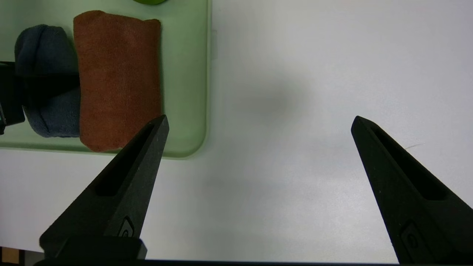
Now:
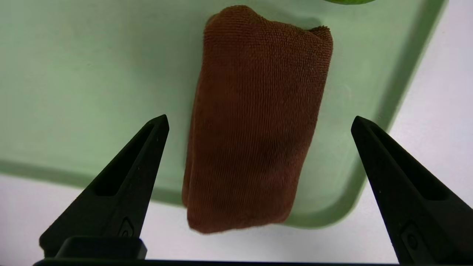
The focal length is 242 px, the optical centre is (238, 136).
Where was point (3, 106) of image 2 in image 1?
out of view
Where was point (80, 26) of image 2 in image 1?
hidden
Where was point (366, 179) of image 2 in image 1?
[216, 114]
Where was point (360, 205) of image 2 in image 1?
[222, 138]
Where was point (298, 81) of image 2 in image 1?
[126, 38]
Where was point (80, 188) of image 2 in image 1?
[34, 155]
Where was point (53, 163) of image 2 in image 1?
[21, 140]
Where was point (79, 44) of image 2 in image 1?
hidden
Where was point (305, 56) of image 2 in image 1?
[129, 26]
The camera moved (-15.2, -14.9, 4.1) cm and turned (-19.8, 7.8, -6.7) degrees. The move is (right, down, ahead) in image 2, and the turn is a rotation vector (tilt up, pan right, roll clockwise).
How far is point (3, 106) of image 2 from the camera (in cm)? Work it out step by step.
In image 1: out of view, so can't triangulate
Depth by eye ≈ 18.9 cm
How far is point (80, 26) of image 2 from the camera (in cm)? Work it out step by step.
In image 1: hidden, so can't triangulate
Depth by eye ≈ 16.5 cm
